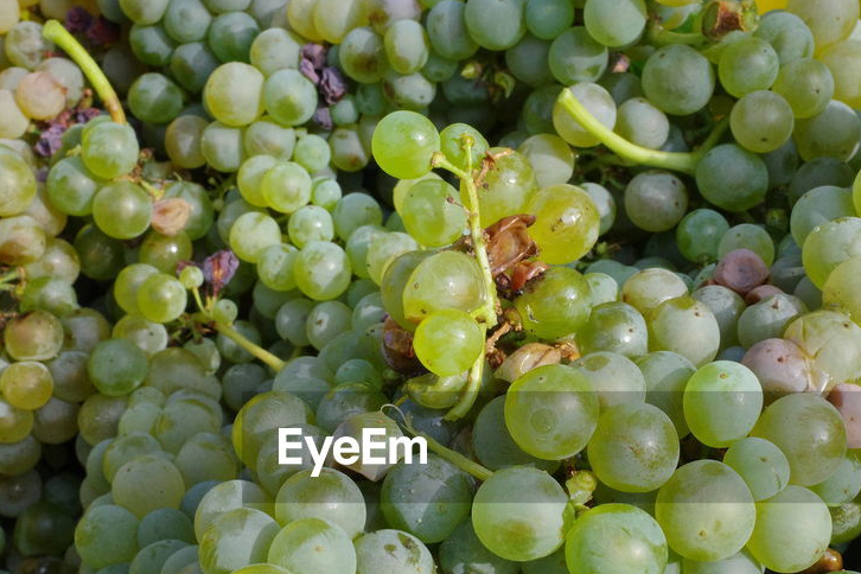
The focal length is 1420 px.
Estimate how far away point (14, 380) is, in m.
0.292
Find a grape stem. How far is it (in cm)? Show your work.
Pixel: (485, 270)
Edges: (467, 413), (470, 134)
Size in pixels = √((470 − 467)² + (413 − 134)²) = 279 px
Physical size ≈ 4.1 cm
Distance from the camera = focal length × physical size ÷ size in pixels = 1420 × 4.1 ÷ 279 = 20.9 cm
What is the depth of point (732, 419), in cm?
20.5
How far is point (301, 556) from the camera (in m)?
0.193
